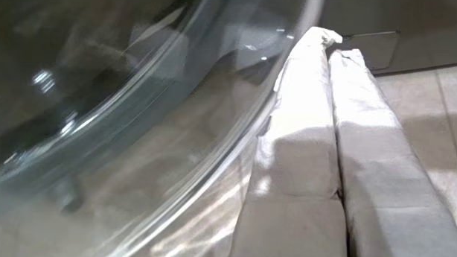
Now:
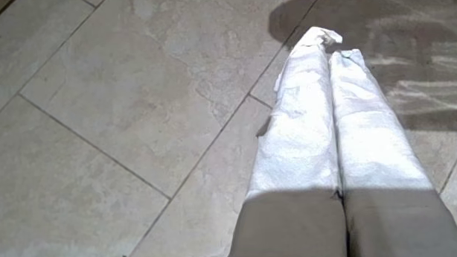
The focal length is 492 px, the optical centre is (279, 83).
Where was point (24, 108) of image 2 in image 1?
out of view
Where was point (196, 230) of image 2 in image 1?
out of view
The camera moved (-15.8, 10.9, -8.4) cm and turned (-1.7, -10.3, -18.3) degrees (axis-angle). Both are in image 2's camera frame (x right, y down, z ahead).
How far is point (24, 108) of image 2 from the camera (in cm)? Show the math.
Same point in image 1: out of view, so can't triangulate
Depth ≈ 80.7 cm
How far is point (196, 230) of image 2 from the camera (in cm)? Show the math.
Same point in image 1: out of view, so can't triangulate
Depth ≈ 70.2 cm
